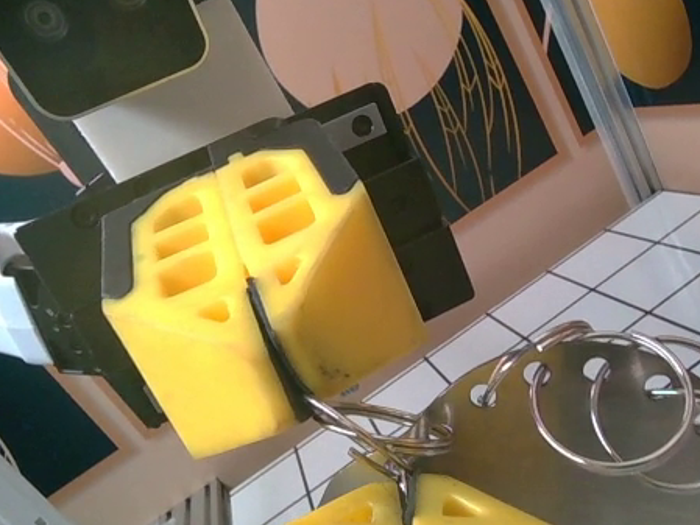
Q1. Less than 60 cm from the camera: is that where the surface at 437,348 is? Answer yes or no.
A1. no

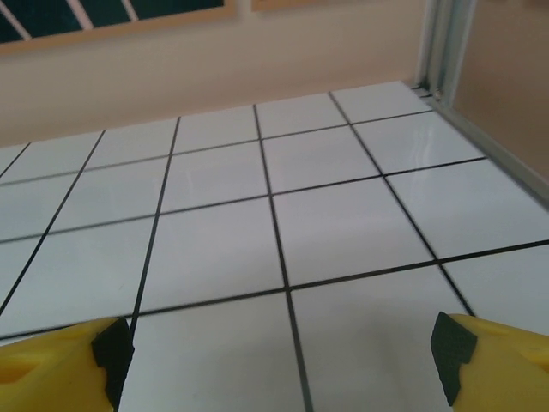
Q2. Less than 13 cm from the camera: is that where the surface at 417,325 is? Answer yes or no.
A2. no

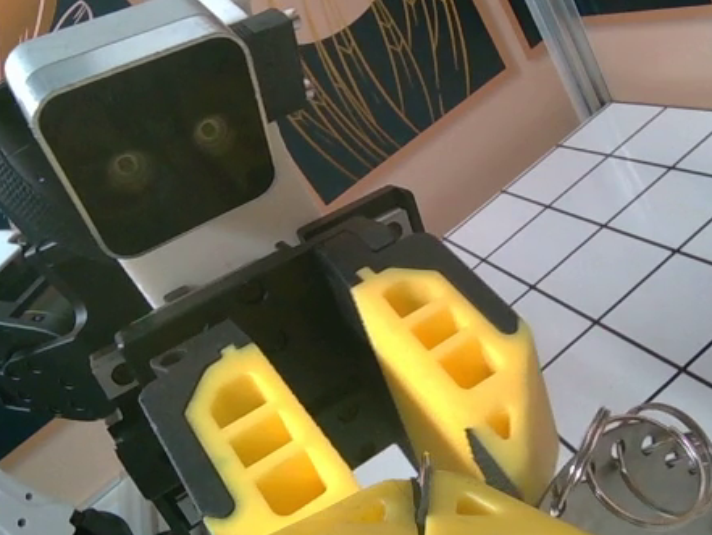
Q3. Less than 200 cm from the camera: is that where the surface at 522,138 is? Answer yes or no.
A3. yes

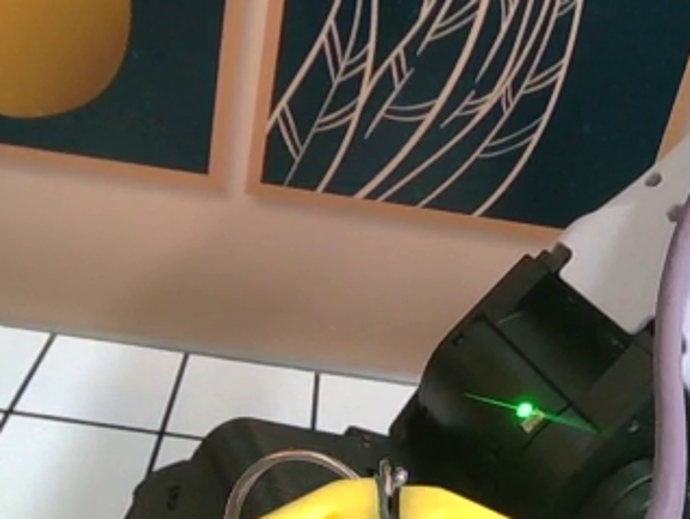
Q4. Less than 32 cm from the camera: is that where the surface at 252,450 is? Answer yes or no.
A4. yes

